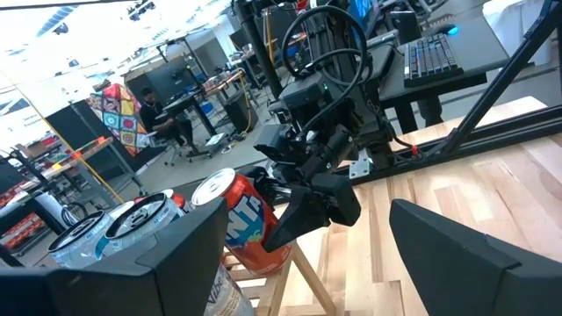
Prompt: I need the distance from the fingertips to the red can at (252, 219). No need to be exact.
Response: 0.20 meters.

